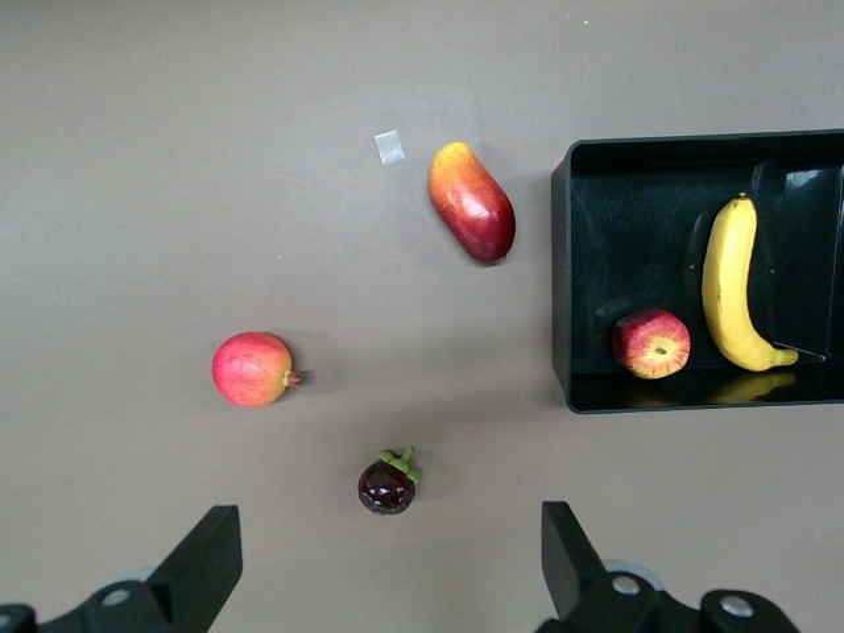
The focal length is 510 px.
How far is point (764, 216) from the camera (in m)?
0.53
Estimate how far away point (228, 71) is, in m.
0.51
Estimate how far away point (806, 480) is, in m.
0.58
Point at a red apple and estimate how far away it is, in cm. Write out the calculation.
Location: (652, 343)
Endpoints: (651, 309), (651, 377)
Apparent span = 377 − 309 = 68 px
Real span ≈ 6.7 cm
Depth = focal length × real span / apparent span = 510 × 6.7 / 68 = 50.2 cm
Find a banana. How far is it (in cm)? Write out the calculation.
Location: (733, 332)
Endpoints: (716, 216), (761, 371)
Apparent span = √((761 − 716)² + (371 − 216)²) = 161 px
Real span ≈ 16.7 cm
Depth = focal length × real span / apparent span = 510 × 16.7 / 161 = 52.9 cm
